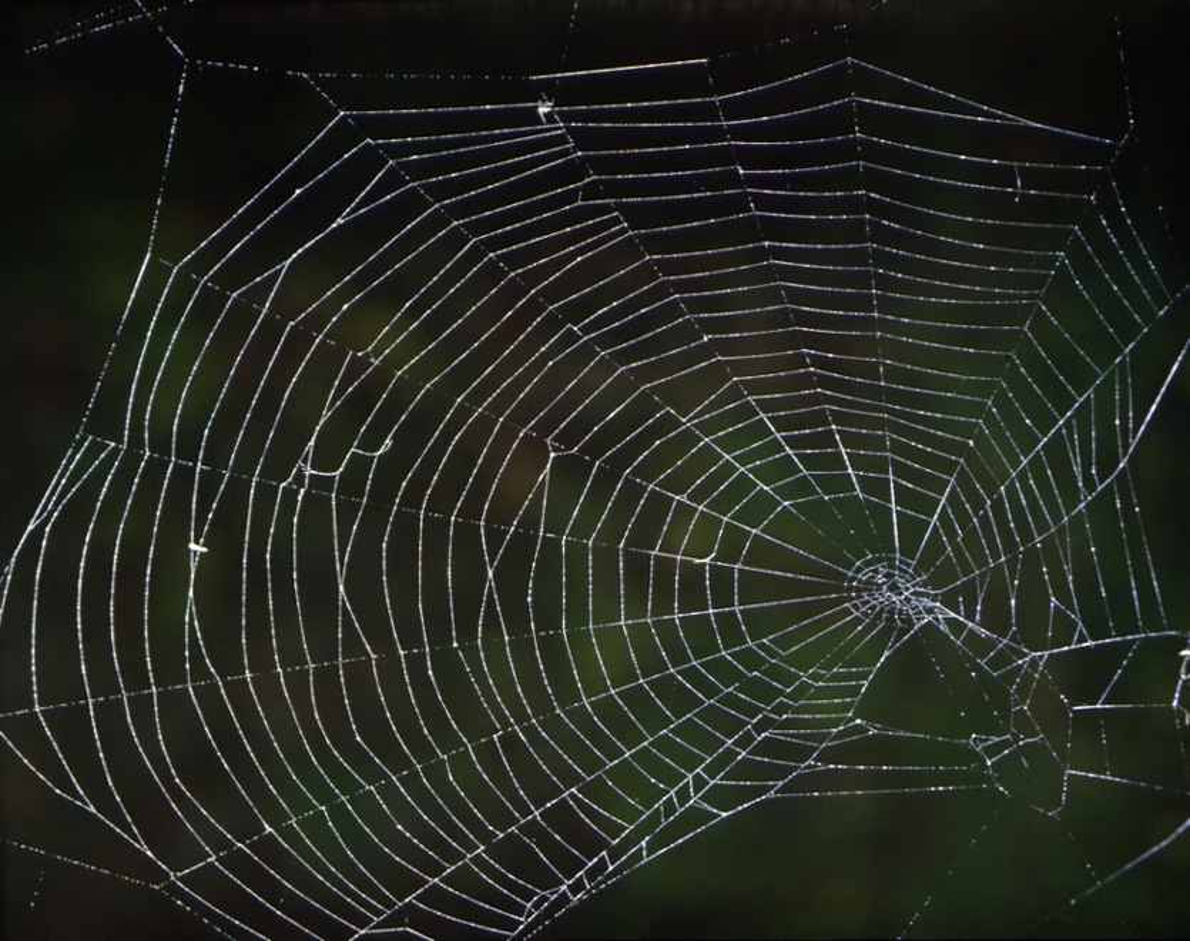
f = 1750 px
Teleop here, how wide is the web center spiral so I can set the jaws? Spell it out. two centimetres
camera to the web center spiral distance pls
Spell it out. forty centimetres
